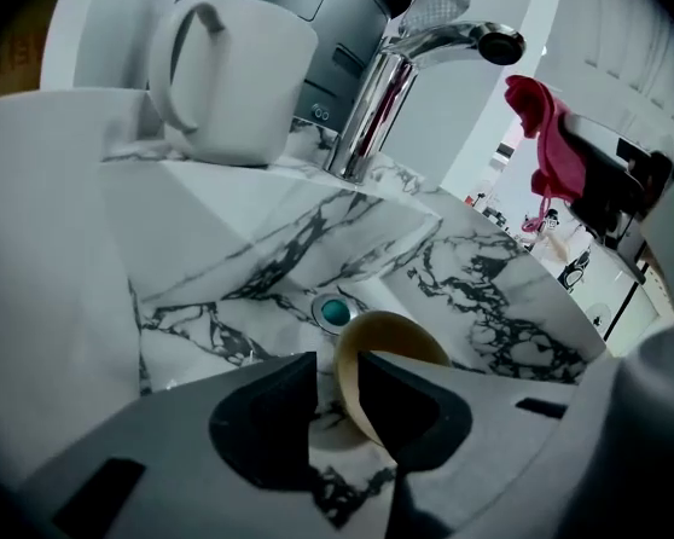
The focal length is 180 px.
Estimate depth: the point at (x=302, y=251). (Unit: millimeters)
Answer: 174
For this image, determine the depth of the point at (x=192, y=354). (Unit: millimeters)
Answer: 120
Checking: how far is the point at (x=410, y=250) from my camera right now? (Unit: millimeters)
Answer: 288
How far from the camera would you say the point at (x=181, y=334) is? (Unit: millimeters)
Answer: 126
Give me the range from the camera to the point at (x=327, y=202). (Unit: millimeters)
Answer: 147
